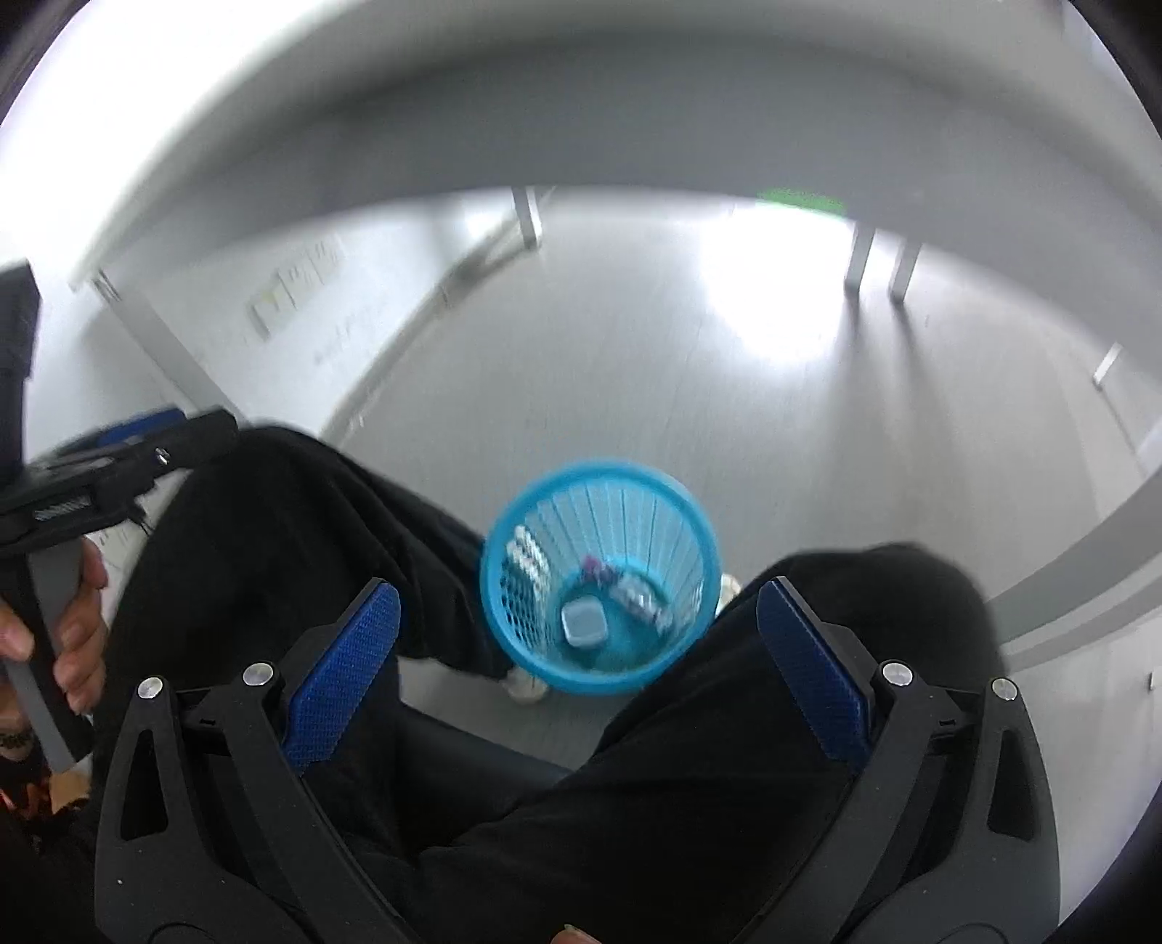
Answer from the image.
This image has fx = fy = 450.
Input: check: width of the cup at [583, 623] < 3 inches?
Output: Yes.
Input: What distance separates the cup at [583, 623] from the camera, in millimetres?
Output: 623
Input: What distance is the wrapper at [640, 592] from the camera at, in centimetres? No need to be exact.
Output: 65
